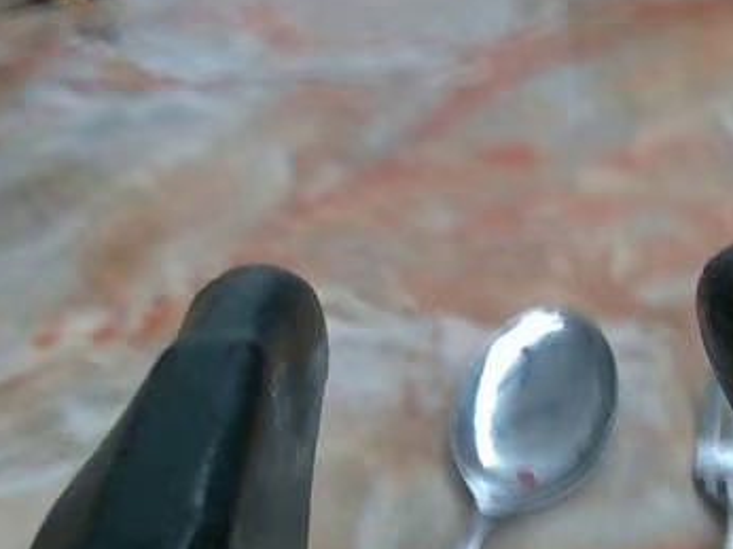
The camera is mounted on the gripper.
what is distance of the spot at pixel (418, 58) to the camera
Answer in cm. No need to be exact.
50
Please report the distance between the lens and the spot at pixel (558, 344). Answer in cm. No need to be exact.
22
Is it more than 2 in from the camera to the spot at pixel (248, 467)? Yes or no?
Yes
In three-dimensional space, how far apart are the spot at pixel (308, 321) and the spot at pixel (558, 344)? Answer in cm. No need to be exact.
14
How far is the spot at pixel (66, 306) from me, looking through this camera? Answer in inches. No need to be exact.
13
